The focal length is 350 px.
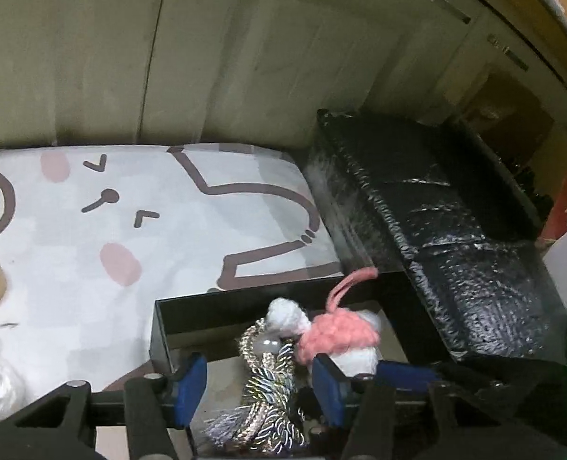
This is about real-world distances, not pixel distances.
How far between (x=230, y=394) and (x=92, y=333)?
107 millimetres

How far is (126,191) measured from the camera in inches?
11.79

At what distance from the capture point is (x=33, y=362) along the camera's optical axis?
18.9 centimetres

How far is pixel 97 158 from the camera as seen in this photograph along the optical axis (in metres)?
0.319

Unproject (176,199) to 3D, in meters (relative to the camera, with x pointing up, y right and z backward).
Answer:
(0.029, -0.094, -0.306)

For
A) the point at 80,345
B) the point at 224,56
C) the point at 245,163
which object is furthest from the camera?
the point at 245,163

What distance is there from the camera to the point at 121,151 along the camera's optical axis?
32.8 cm

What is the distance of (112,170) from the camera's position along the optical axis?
312 millimetres

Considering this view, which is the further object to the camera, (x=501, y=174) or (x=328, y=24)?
(x=501, y=174)

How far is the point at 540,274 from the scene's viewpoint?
0.849 ft

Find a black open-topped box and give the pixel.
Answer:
(162, 327)

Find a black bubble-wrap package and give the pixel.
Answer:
(426, 228)

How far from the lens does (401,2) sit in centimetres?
21.1

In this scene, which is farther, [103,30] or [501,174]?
[501,174]

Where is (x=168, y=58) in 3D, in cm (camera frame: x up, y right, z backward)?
(14.9, -9.4, -26.5)

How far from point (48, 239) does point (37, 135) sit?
0.516 feet

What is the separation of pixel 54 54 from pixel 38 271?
204mm

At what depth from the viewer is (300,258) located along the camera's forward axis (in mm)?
299

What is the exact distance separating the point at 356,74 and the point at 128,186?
0.222m
